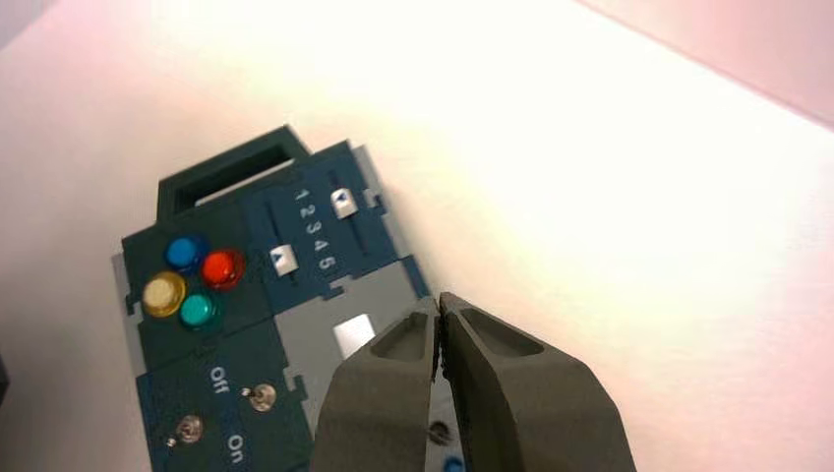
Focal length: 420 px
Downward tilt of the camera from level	73 degrees
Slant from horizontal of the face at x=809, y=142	0 degrees
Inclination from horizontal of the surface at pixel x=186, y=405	0 degrees
